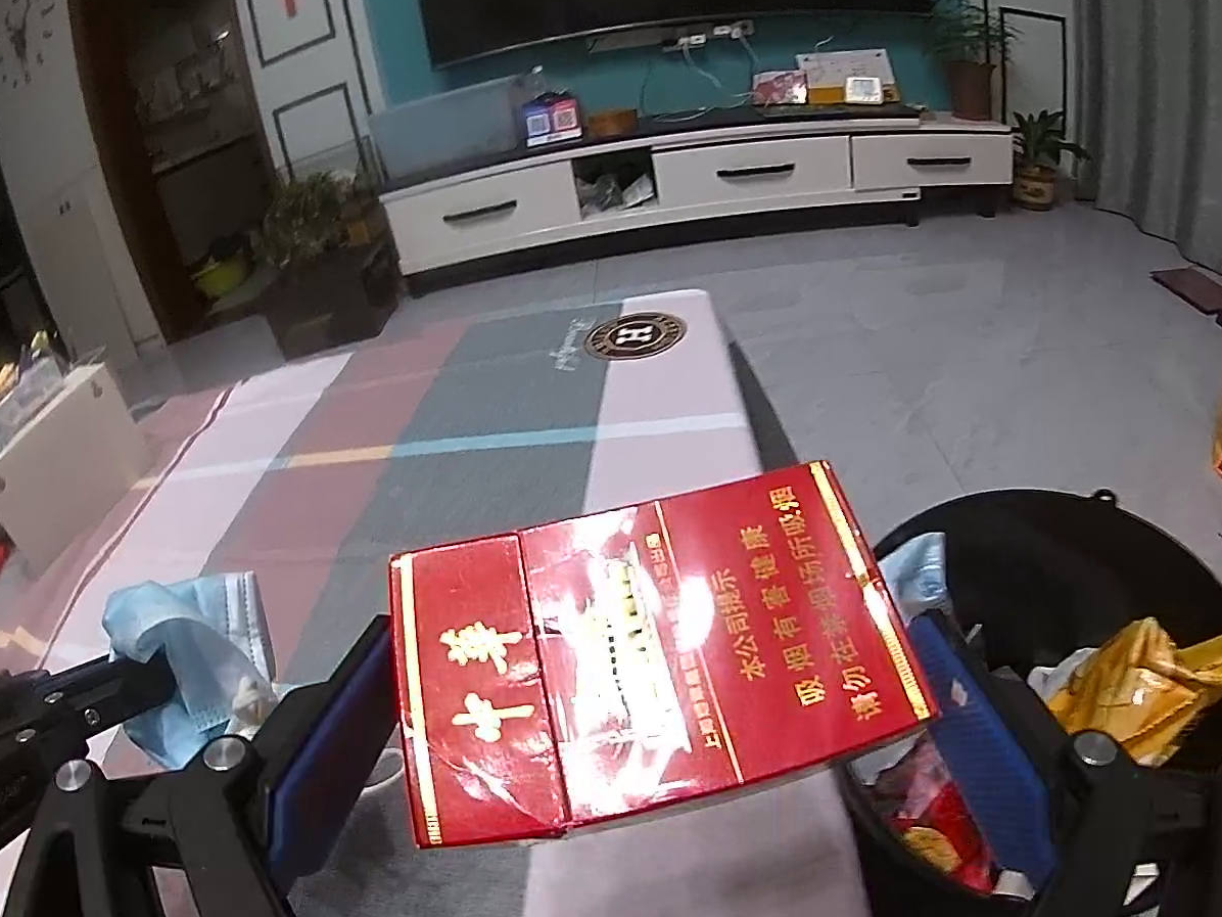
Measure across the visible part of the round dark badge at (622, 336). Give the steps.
Actual size ≈ 8.4 cm
Endpoints: (586, 339), (685, 332)
Apparent size = √((685 − 586)² + (339 − 332)²) = 99 px
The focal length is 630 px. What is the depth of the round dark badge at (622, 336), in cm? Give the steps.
Depth = focal length × actual size / apparent size = 630 × 8.4 / 99 = 53.5 cm
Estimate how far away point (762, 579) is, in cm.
10.8
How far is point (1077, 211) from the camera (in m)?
1.950
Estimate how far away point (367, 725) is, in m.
0.089
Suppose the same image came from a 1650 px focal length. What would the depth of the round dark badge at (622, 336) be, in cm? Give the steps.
Depth = focal length × actual size / apparent size = 1650 × 8.4 / 99 = 140.0 cm
